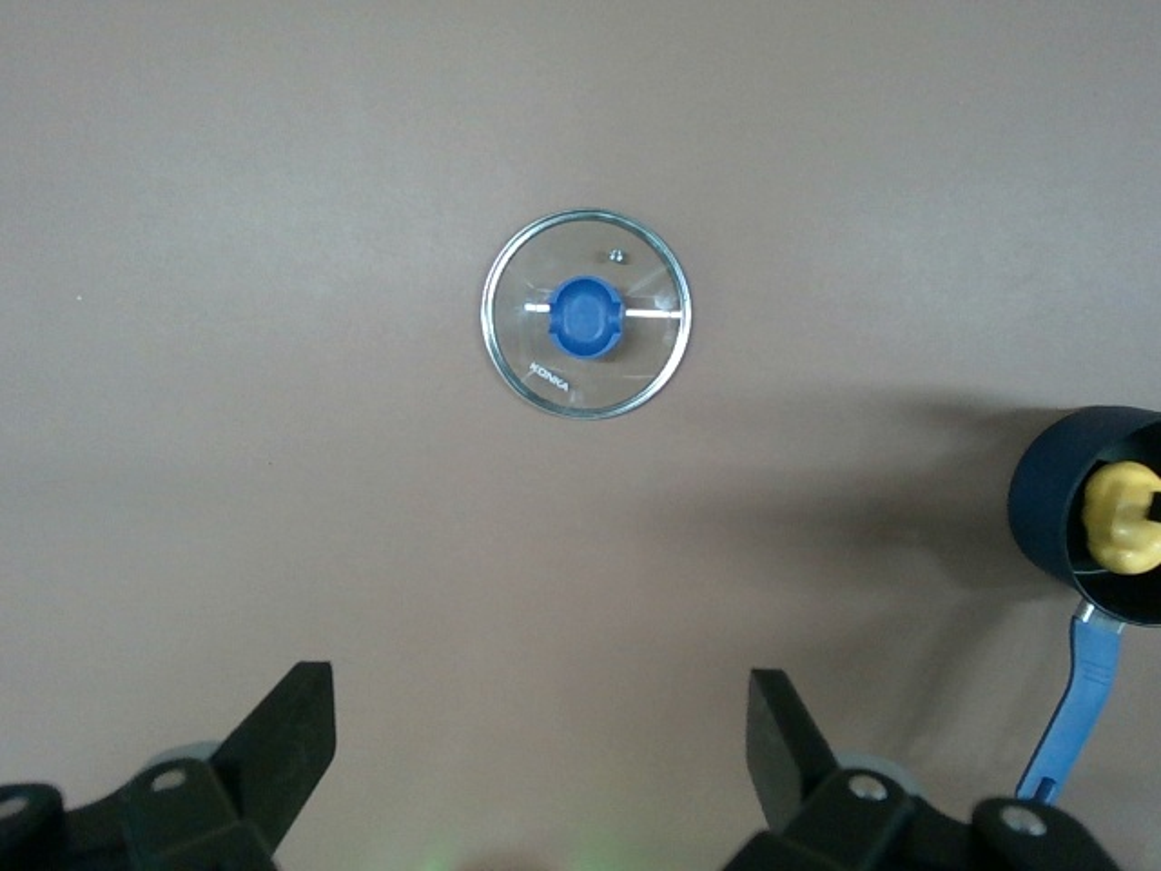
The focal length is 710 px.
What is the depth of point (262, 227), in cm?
57.5
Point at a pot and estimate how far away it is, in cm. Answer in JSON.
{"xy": [1063, 507], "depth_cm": 53.1}
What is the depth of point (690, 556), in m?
0.62
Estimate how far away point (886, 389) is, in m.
0.60
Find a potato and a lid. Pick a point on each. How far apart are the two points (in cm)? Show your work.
Potato: at (1125, 518), depth: about 52.7 cm
Lid: at (588, 314), depth: about 52.9 cm
Gap in the image plane: about 43.4 cm
Depth gap = 52.9 - 52.7 = 0.2 cm
Straight-line distance = sqrt(gap in the image plane^2 + depth gap^2) = sqrt(43.4^2 + 0.2^2) = 43.4 cm
